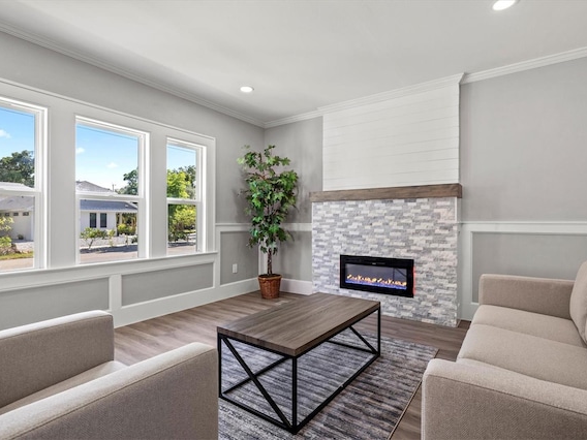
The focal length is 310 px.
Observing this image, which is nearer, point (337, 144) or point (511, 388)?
point (511, 388)

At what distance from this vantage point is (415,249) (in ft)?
11.5

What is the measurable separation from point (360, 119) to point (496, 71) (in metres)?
1.49

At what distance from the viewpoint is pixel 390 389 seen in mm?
2052

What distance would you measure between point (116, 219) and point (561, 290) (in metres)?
3.96

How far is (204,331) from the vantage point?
10.4ft

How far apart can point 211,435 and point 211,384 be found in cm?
20

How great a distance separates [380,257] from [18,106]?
12.5ft

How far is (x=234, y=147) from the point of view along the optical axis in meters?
4.57

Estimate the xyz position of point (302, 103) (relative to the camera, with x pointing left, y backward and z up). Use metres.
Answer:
(-0.12, -4.20, 1.56)

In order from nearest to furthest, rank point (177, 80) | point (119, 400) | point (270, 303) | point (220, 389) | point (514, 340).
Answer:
point (119, 400) < point (514, 340) < point (220, 389) < point (177, 80) < point (270, 303)

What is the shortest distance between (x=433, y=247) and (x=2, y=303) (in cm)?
395

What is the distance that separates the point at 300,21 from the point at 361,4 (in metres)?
0.47

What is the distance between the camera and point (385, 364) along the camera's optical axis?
7.92 ft

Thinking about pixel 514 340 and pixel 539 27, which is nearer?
pixel 514 340

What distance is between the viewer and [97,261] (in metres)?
3.17

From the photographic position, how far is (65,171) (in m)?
2.87

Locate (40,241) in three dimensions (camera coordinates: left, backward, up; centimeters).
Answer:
(221, -276, -19)

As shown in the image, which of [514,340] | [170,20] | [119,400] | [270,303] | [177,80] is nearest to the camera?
[119,400]

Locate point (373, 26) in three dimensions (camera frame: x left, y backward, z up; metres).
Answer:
(-0.64, -2.51, 1.55)

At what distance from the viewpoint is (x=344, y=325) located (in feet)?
6.80

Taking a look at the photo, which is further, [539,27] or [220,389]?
[539,27]

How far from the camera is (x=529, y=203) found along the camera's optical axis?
3.08 meters
